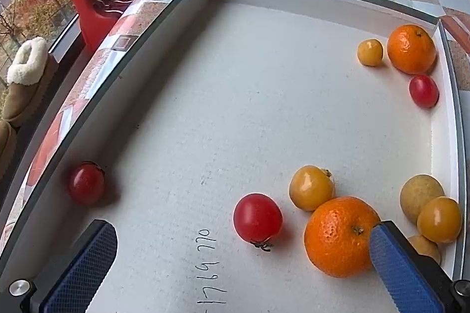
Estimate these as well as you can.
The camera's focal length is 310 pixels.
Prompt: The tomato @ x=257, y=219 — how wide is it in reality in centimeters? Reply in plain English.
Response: Close to 2.4 cm.

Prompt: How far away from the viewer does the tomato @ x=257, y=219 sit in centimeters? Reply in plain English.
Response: Depth: 13.5 cm.

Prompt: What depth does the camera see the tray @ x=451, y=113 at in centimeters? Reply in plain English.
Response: Its depth is about 16.1 cm.

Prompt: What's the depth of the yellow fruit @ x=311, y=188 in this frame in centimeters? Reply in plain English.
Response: Close to 14.6 cm.

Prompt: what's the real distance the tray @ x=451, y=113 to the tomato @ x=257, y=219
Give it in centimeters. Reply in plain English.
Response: They're about 13.8 cm apart.

